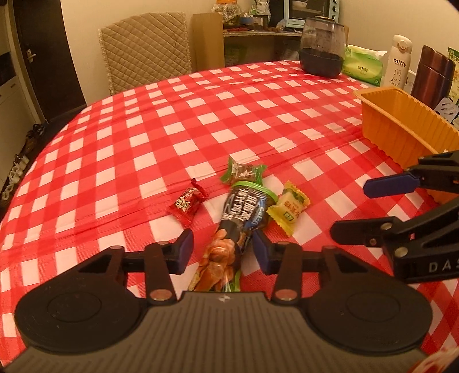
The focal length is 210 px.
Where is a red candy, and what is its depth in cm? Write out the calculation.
Pixel: (188, 202)
Edges: (177, 219), (202, 187)
Size in pixels = sqrt((202 - 177)^2 + (219 - 187)^2) = 41 px
Actual size: about 3.7 cm
Distance = focal length * actual size / size in pixels = 210 * 3.7 / 41 = 19.0 cm
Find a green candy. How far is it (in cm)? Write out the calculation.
Pixel: (244, 172)
Edges: (226, 170), (262, 178)
Size in pixels = sqrt((262 - 226)^2 + (178 - 170)^2) = 37 px
Actual size: about 3.7 cm
Distance = focal length * actual size / size in pixels = 210 * 3.7 / 37 = 21.0 cm
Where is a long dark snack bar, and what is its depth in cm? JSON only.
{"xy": [244, 212], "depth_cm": 17.0}
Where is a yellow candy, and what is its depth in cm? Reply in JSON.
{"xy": [288, 208], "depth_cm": 17.8}
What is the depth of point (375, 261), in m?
0.147
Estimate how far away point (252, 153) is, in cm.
25.0
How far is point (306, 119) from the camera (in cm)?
30.6
